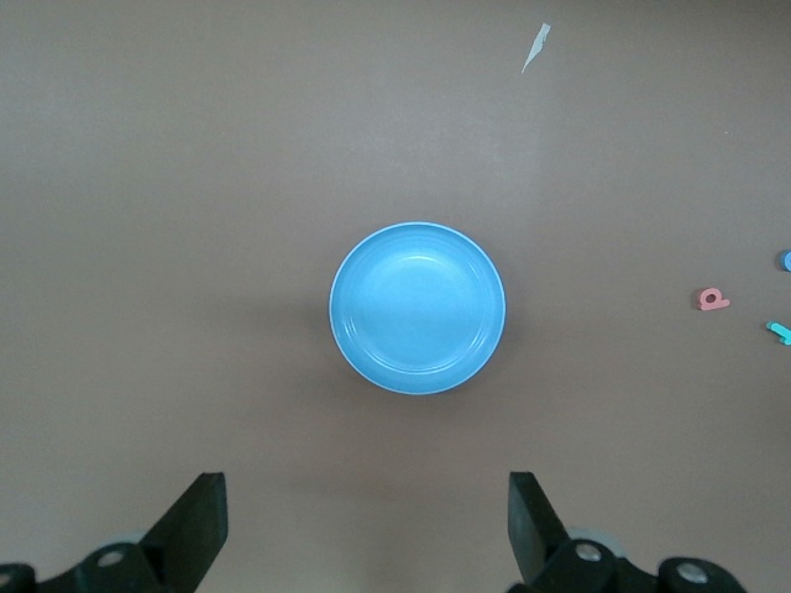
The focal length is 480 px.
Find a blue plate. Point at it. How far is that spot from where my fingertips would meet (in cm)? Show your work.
Where the fingertips would meet: at (369, 482), depth ≈ 16.4 cm
Blue plate: at (418, 295), depth ≈ 55.6 cm
Forward = object depth - fingertip depth = 55.6 - 16.4 = 39.2 cm
Right of the fingertips ≈ 3.2 cm
Down from the fingertips ≈ -6.9 cm
Distance = sqrt(forward^2 + right^2 + down^2) = sqrt(39.2^2 + 3.2^2 + (-6.9)^2) = 39.9 cm
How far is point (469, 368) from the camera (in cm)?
55.1
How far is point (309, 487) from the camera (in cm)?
60.7
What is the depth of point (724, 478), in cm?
58.5
